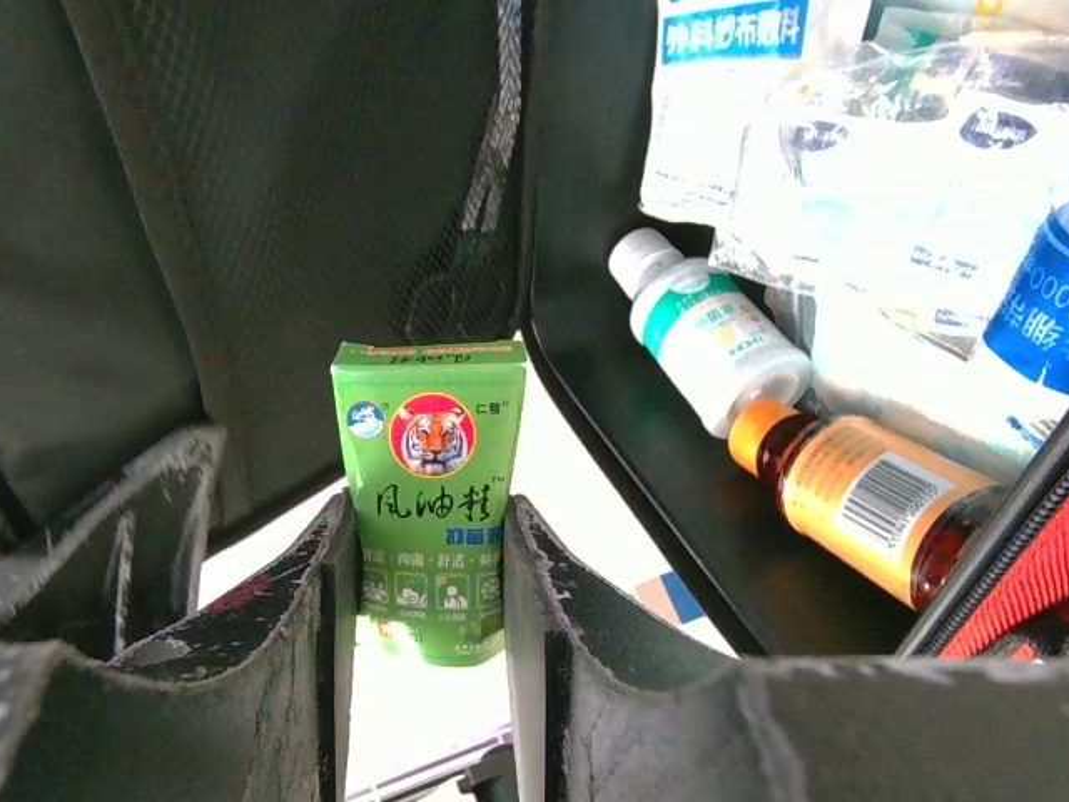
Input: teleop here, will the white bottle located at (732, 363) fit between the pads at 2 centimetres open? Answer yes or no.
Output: No
